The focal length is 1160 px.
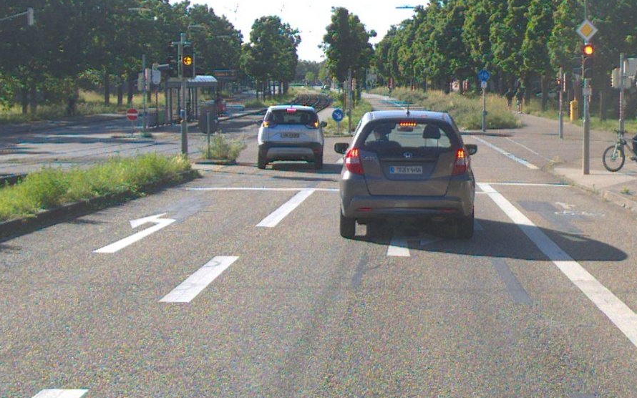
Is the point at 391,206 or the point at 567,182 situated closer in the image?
the point at 391,206

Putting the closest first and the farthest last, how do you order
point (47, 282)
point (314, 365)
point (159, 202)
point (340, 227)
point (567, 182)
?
1. point (314, 365)
2. point (47, 282)
3. point (340, 227)
4. point (159, 202)
5. point (567, 182)

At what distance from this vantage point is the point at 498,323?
842 centimetres

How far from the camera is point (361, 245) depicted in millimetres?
13510

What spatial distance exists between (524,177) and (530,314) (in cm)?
1906

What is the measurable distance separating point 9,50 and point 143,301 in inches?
2869

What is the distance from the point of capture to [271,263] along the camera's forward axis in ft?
38.6

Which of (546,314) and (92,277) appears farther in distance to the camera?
(92,277)

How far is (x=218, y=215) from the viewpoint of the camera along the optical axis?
1715 centimetres

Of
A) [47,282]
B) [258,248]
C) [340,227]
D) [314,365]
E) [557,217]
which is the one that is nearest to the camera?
[314,365]

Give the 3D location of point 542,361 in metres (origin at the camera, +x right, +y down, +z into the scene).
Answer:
(1.39, 0.97, 7.17)

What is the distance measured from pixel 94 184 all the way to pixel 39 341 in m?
11.3

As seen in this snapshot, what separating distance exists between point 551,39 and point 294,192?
4522 centimetres

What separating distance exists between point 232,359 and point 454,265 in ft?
16.0

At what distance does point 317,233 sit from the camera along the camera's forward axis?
14779 millimetres

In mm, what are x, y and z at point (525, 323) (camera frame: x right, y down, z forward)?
(1516, 874, 8431)

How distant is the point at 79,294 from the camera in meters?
9.75

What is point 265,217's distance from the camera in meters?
16.7

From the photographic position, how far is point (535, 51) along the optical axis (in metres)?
75.3

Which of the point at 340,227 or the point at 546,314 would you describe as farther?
the point at 340,227

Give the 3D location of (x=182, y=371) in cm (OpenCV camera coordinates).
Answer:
(-79, 96, 701)

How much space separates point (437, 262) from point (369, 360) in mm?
4687

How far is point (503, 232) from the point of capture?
14.9 m
